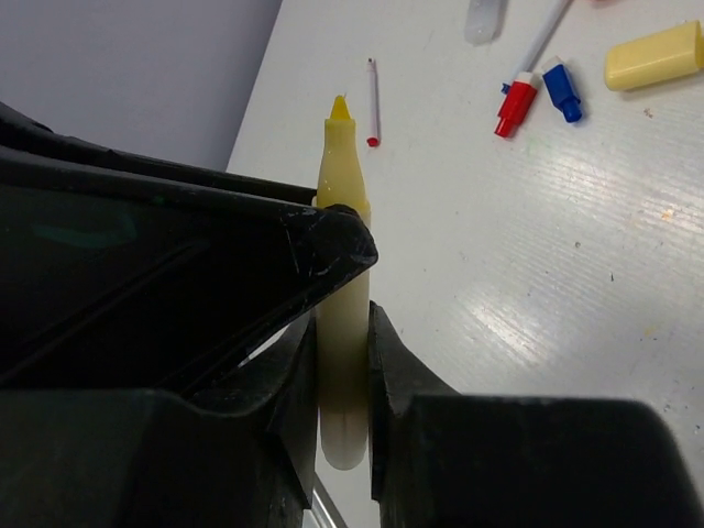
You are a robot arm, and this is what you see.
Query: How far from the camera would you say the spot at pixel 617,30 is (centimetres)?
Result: 24.0 cm
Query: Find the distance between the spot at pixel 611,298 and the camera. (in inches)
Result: 8.9 in
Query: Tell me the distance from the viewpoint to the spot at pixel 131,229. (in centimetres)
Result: 8.1 cm
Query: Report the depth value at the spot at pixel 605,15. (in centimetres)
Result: 24.5 cm
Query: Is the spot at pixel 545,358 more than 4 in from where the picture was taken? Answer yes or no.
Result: Yes
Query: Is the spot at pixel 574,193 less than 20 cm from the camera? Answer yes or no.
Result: No
